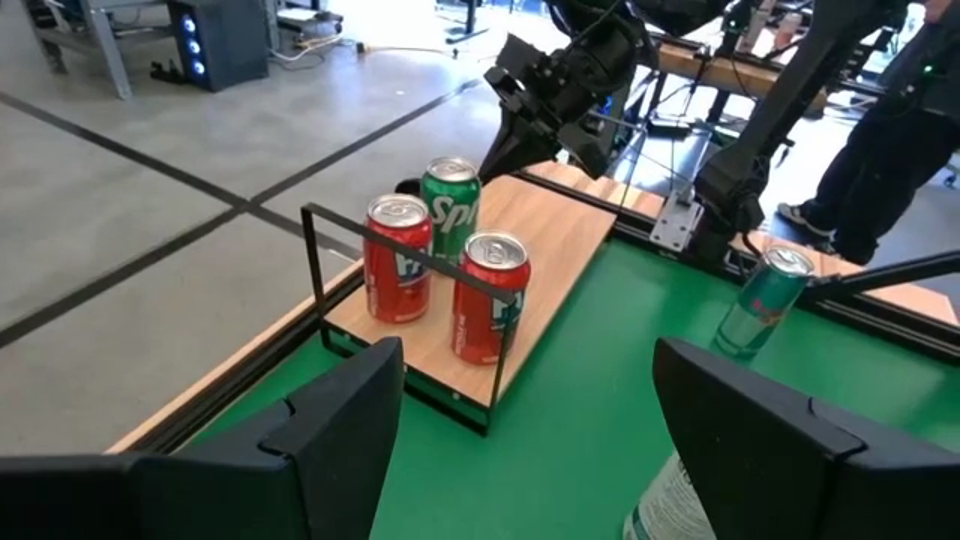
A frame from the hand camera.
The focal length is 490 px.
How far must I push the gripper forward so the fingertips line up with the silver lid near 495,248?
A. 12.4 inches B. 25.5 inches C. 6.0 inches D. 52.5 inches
A
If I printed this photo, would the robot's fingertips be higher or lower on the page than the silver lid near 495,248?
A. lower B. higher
A
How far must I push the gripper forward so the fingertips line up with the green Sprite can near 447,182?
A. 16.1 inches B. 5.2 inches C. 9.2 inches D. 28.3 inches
A
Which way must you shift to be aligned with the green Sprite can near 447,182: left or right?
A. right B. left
B
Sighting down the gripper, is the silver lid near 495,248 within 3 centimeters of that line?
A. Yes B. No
B
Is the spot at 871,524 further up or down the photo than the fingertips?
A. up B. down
B
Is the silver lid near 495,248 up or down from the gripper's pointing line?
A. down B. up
A
